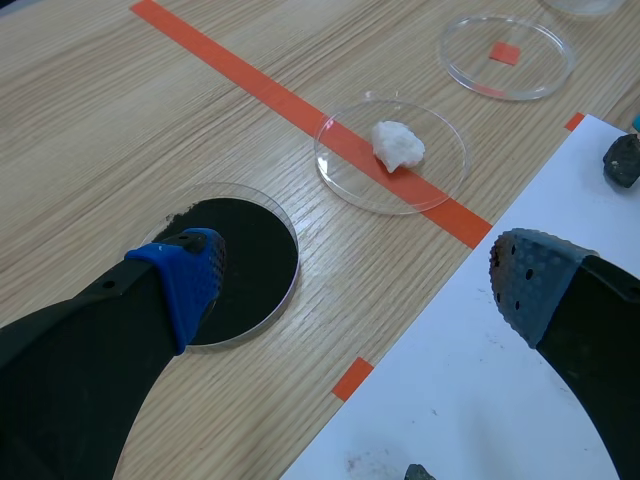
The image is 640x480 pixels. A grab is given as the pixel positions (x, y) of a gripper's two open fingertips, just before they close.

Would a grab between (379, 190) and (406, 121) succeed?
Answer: Yes

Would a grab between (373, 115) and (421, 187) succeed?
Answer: Yes

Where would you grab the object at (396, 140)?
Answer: [[359, 159], [431, 141]]

